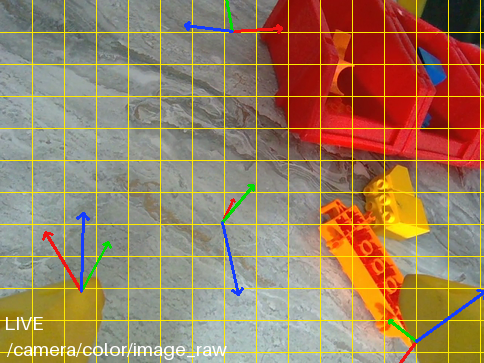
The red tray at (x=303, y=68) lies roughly 20.7 centimeters from the fingertips.
